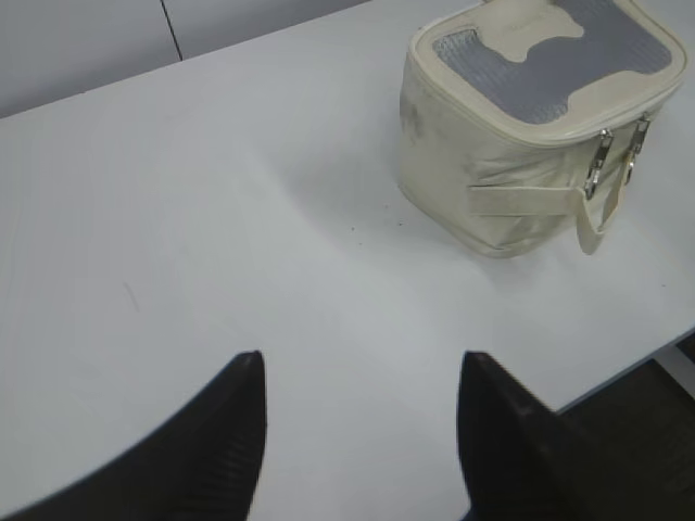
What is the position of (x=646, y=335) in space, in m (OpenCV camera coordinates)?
(0.216, 0.067, 0.390)

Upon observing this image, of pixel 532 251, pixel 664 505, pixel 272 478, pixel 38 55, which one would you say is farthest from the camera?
pixel 38 55

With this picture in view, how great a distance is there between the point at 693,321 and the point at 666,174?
16.1cm

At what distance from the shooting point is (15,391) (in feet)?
1.28

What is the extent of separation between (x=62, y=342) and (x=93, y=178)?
18.9cm

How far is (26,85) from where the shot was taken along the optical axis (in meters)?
0.64

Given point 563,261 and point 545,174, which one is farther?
point 563,261

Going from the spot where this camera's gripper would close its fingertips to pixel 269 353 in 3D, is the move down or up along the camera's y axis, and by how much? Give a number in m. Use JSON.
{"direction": "down", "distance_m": 0.047}

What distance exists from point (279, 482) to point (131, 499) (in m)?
0.30

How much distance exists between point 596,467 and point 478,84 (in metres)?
0.32

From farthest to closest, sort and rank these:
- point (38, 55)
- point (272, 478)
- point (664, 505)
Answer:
1. point (38, 55)
2. point (272, 478)
3. point (664, 505)

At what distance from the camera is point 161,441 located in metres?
0.08

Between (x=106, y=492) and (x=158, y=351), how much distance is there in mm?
359

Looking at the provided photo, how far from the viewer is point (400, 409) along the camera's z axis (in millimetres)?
364

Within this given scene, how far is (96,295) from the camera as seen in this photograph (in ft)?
1.45

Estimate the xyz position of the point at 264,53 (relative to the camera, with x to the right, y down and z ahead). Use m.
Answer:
(-0.104, -0.236, 0.670)

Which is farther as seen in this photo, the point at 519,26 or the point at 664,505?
the point at 519,26

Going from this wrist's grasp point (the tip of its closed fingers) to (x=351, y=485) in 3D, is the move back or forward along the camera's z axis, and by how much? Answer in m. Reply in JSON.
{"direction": "forward", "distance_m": 0.215}

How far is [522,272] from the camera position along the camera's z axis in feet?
1.42

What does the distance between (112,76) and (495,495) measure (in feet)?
2.38

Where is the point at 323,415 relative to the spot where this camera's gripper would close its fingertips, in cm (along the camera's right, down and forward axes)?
(-1.9, 8.2, 24.4)

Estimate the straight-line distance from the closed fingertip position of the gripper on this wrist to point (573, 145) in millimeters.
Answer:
285

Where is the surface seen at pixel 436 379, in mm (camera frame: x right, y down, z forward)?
(62, 96, 376)

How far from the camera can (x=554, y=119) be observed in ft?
1.09

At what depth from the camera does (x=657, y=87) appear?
0.35 m

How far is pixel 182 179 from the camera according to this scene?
0.53 m

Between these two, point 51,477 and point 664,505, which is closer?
point 664,505
